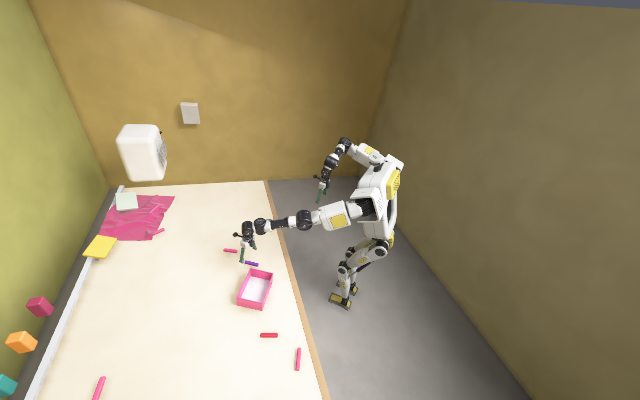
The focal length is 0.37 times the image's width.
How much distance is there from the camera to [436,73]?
2.735 meters

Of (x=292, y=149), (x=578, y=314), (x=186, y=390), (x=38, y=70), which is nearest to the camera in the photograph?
(x=186, y=390)

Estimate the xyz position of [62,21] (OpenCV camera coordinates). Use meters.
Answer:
(-2.295, -1.591, 2.238)

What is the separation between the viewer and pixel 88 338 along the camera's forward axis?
1288mm

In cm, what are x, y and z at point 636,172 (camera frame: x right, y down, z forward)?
(183.9, -16.0, 145.9)

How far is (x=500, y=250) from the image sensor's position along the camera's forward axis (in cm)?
223.8

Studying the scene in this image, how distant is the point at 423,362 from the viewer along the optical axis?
2.190 meters

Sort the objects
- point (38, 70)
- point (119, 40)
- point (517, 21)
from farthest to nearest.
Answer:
point (119, 40) > point (38, 70) > point (517, 21)

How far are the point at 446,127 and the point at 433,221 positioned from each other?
1061 mm

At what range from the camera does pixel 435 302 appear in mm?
2687

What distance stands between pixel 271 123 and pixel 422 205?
2248 mm

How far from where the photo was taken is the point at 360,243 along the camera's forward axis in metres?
2.205

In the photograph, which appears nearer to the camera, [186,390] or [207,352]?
[186,390]

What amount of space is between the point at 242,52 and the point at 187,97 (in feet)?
2.693

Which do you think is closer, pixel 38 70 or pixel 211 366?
pixel 211 366

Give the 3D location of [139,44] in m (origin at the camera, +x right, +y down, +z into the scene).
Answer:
(-1.795, -1.546, 2.497)

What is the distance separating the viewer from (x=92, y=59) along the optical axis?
8.058ft

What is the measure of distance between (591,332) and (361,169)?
3265 mm

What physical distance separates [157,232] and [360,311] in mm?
1919

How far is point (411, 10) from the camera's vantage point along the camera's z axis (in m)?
3.003

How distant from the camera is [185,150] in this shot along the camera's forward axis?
3.286m

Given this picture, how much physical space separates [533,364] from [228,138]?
12.837ft

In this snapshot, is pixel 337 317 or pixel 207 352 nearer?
pixel 207 352
